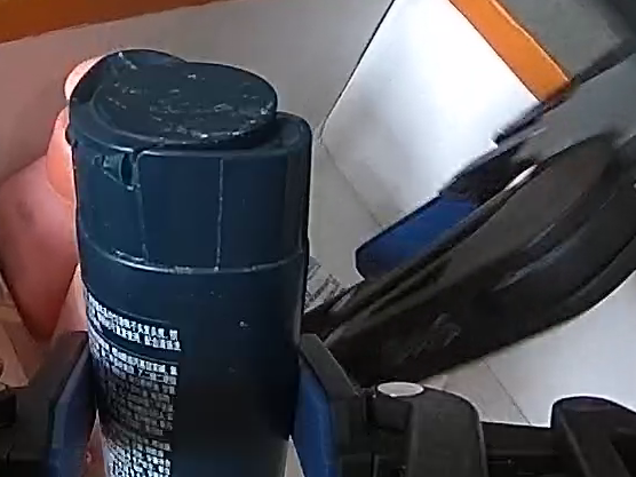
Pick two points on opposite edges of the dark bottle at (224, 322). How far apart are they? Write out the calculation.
True span ~ 2.9 cm
Opposite edges: (87, 319), (300, 325)
Apparent span = sqrt((300 - 87)**2 + (325 - 319)**2) = 213 px
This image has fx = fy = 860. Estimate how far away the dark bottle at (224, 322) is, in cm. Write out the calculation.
Depth = focal length * true span / apparent span = 860 * 2.9 / 213 = 11.7 cm
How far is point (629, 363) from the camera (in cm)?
26.5
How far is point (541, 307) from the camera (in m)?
0.16
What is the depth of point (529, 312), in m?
0.16
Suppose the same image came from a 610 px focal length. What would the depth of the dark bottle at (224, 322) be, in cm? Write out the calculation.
Depth = focal length * true span / apparent span = 610 * 2.9 / 213 = 8.3 cm
